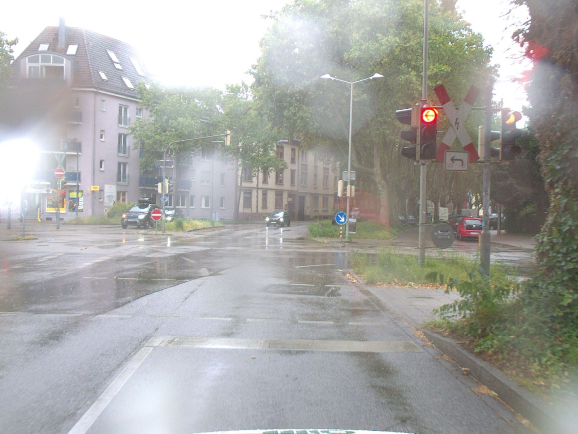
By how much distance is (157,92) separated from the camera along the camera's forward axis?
56.8m

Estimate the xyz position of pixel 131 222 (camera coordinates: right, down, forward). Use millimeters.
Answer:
(-10819, 374, 39801)

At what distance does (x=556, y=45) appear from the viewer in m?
5.98

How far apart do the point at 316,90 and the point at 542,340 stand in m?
31.8

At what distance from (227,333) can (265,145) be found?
63.6 m

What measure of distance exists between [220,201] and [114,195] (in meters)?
17.7

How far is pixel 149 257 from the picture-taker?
32.2 meters

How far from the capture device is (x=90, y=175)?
181 feet

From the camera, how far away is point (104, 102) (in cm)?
5618

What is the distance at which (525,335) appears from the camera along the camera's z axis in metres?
5.61

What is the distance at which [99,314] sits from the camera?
7994 mm

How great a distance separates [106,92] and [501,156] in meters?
52.0

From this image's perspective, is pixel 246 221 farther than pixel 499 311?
Yes

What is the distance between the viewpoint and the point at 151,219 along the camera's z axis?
1274 inches

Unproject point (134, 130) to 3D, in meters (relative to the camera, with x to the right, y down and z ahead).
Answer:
(-14.50, -7.69, 54.29)

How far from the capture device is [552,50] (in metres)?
6.00

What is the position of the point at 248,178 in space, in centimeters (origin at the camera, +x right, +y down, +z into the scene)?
(-538, -493, 7785)

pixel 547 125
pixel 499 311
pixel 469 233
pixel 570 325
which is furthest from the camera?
pixel 469 233

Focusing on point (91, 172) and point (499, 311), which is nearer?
point (499, 311)

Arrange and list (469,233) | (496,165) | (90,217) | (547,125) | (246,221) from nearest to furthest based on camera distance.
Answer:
(547,125) < (496,165) < (469,233) < (90,217) < (246,221)

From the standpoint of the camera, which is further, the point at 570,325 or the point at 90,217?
the point at 90,217

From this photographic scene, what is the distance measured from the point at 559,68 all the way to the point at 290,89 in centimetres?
3146

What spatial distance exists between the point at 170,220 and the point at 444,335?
3198cm
